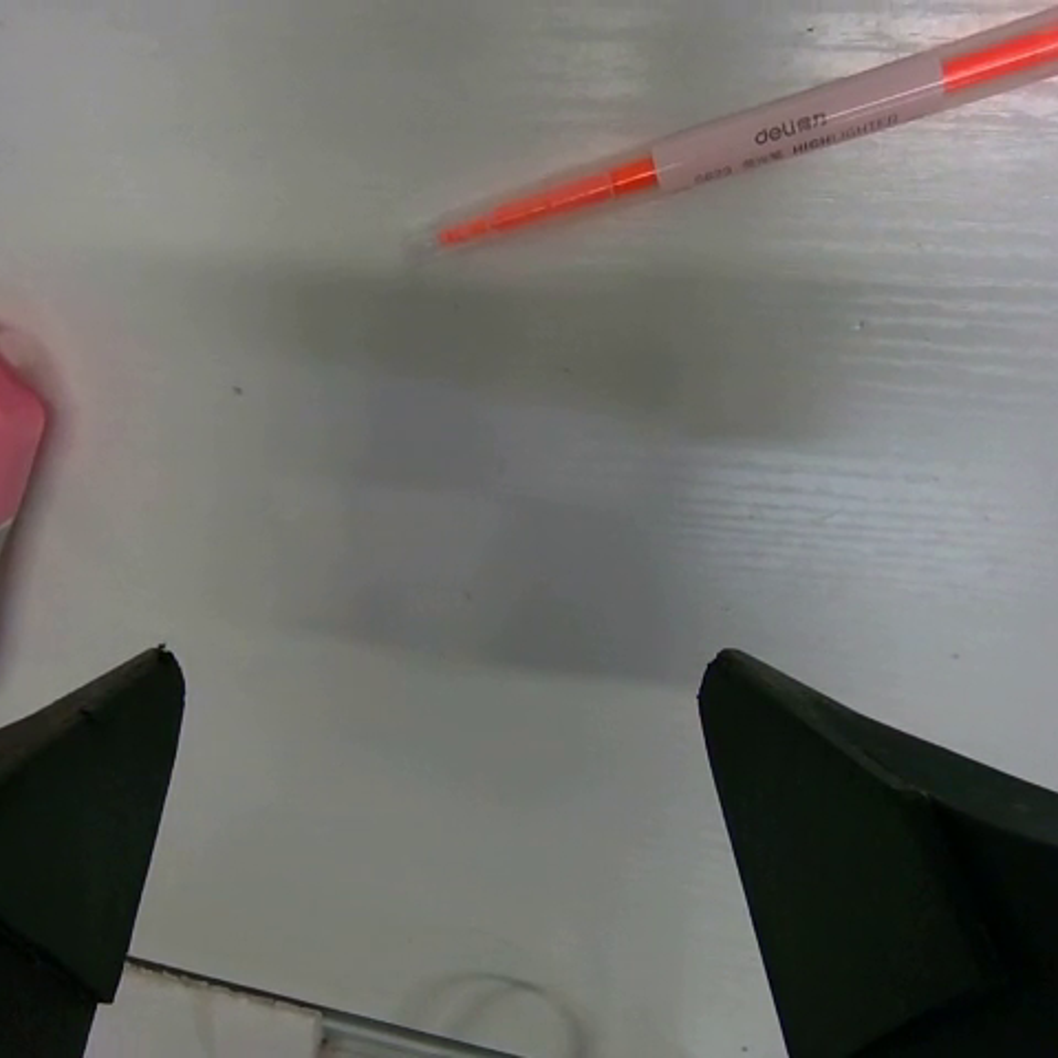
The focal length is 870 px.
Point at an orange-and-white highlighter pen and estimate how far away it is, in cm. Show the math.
Pixel: (1054, 42)
Edge pixels: (780, 101), (798, 156)
Size in pixels = √((798 − 780)² + (156 − 101)²) = 58 px
True size ≈ 1.0 cm
Depth = focal length × true size / size in pixels = 870 × 1.0 / 58 = 15.0 cm
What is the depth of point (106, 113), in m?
0.188
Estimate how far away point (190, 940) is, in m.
0.325
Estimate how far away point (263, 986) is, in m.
0.325
